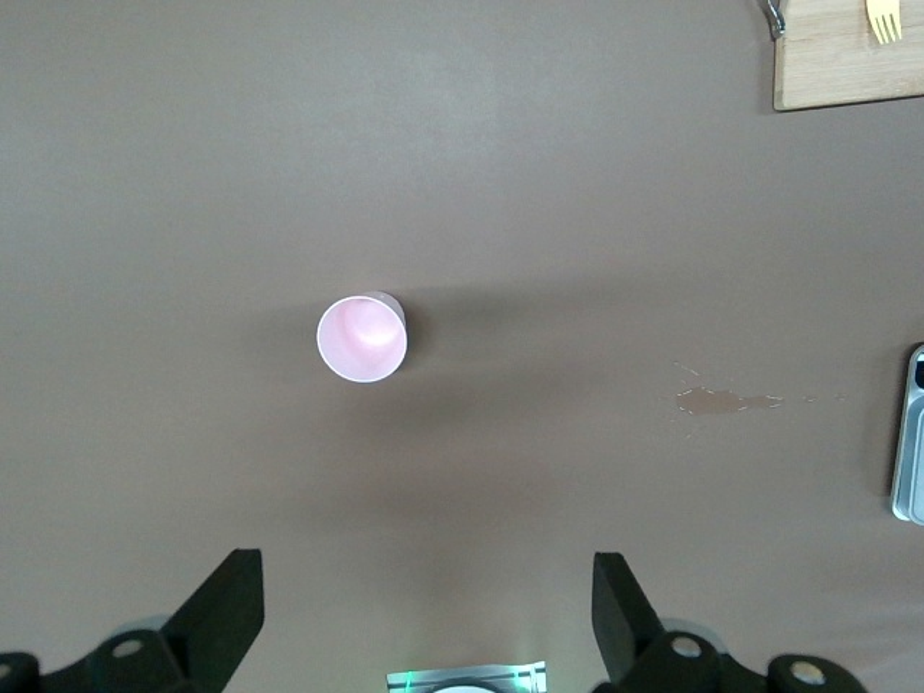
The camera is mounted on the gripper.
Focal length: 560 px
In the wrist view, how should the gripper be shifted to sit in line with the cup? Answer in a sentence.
Getting the TCP in line with the cup takes 9.1 centimeters to the left and 5.0 centimeters up.
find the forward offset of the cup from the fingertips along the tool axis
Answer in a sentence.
To be level with the cup, the gripper must still advance 38.1 centimeters.
